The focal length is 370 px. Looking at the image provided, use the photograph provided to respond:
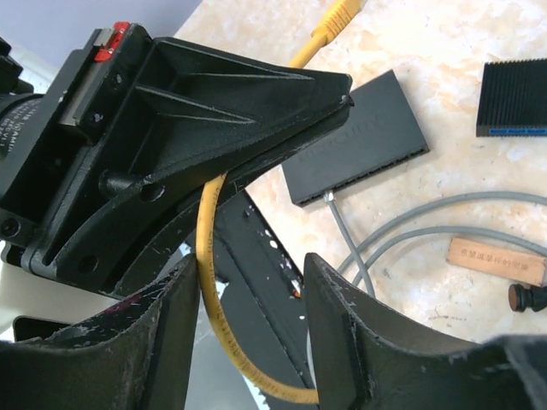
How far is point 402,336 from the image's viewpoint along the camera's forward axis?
69mm

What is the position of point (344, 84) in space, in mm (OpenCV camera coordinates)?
(25, -43, 132)

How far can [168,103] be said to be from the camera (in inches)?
5.59

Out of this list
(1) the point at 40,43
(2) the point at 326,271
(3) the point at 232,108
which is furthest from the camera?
(1) the point at 40,43

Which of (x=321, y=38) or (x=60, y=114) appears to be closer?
(x=60, y=114)

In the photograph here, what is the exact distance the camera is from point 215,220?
0.514 meters

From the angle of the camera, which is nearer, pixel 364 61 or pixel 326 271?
pixel 326 271

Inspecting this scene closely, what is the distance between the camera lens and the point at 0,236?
0.373 feet

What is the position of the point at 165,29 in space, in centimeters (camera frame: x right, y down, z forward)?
(-21.1, -34.2, 71.2)

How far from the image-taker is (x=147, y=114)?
14.5 cm

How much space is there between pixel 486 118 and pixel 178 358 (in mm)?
360

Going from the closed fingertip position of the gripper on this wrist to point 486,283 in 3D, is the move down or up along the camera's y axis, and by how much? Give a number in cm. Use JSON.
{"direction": "down", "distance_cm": 5.1}

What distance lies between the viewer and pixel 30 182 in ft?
0.404

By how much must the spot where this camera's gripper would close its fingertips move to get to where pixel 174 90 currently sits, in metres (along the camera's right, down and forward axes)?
(-0.033, -0.069, 0.003)

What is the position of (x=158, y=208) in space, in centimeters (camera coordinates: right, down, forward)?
(-4.2, 0.1, 13.4)

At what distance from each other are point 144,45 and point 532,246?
34.9 cm

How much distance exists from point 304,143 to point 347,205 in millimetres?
295

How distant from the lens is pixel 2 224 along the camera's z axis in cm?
11.4

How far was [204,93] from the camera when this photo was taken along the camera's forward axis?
148 mm

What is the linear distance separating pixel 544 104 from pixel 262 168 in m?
0.316

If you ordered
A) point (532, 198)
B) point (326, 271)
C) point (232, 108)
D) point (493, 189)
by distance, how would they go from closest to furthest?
point (326, 271)
point (232, 108)
point (532, 198)
point (493, 189)

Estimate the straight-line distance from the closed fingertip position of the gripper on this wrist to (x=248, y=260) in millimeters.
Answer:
331

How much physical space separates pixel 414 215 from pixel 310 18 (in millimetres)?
314

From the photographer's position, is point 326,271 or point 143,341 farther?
point 326,271

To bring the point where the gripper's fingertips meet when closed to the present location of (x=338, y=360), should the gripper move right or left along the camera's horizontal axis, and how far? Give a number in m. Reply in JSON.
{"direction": "right", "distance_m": 0.024}

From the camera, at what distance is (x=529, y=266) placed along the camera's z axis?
31.9 cm

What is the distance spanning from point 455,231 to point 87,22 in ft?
2.174
